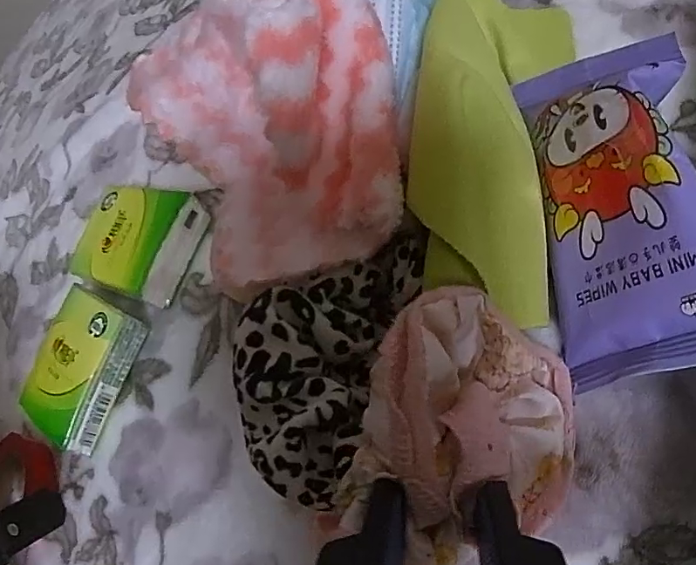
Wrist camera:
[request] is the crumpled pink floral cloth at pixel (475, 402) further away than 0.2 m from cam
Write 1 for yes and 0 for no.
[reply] 0
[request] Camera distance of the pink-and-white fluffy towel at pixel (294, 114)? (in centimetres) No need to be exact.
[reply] 14 cm
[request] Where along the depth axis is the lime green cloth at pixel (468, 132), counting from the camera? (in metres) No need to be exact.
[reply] 0.14 m
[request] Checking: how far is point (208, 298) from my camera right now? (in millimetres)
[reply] 218 mm
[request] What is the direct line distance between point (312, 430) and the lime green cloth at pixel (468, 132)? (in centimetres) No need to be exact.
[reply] 9 cm
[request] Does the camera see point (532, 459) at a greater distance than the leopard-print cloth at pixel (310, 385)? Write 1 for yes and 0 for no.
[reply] 0
